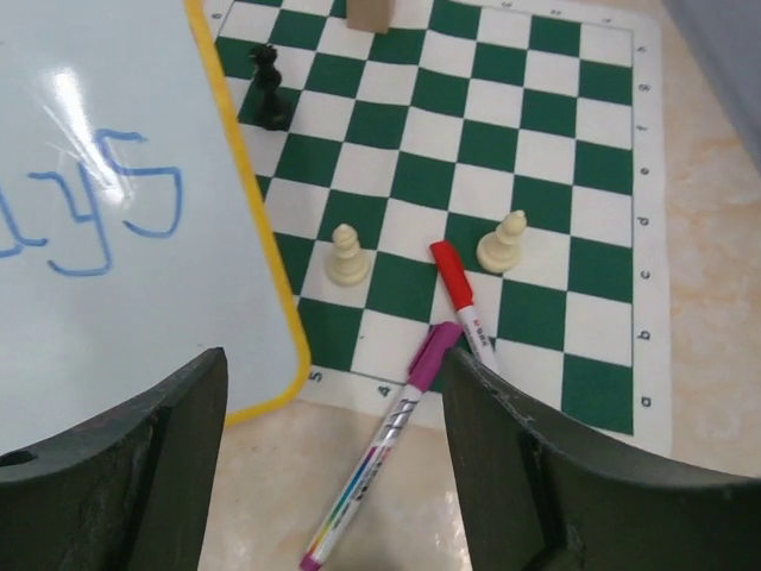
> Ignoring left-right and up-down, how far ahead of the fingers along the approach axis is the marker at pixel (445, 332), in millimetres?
78 mm
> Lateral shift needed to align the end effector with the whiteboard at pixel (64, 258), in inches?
left 4.2 in
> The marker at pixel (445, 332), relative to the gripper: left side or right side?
right
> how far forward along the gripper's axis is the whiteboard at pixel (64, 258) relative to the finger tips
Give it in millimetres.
57 mm
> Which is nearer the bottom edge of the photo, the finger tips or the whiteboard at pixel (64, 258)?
the finger tips
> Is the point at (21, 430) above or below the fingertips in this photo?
below
